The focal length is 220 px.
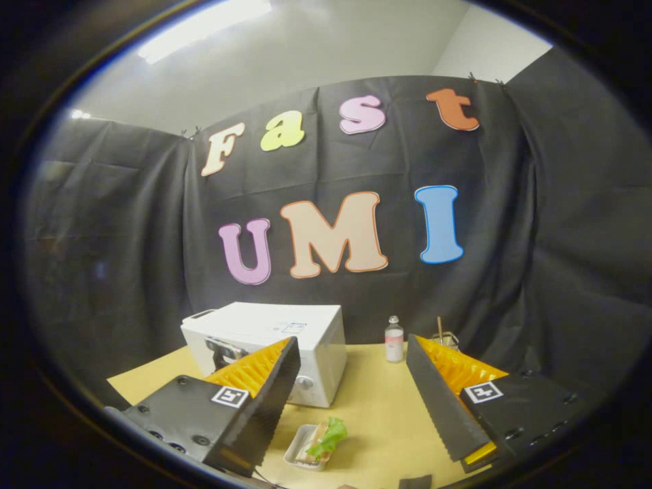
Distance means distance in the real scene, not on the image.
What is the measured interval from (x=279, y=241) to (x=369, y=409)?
0.712 m

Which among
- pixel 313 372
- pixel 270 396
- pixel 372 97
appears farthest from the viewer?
pixel 372 97

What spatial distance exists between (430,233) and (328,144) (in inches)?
21.27

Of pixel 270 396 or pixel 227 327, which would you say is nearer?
pixel 270 396

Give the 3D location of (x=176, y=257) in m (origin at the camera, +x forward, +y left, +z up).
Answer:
(0.992, 0.837, -0.071)

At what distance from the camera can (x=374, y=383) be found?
494 millimetres

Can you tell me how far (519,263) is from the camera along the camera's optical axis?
0.563 meters

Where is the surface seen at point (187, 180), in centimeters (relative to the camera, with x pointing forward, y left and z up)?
(100.9, 81.0, 41.0)

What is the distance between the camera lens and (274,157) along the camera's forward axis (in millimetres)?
834

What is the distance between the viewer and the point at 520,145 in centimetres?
49.7

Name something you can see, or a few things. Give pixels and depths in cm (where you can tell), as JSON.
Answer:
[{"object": "wooden table", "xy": [377, 407], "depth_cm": 38.0}, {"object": "small bottle", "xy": [394, 339], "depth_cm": 58.9}, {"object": "sandwich", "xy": [316, 443]}]

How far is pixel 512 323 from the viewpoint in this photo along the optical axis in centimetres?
57.6

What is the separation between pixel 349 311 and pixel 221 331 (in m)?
0.462

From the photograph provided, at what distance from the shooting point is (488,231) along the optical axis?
0.599m

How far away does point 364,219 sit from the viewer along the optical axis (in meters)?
0.732

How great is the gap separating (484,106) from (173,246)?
1.688 meters

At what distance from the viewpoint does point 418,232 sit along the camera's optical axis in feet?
2.241

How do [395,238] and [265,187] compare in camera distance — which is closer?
[395,238]
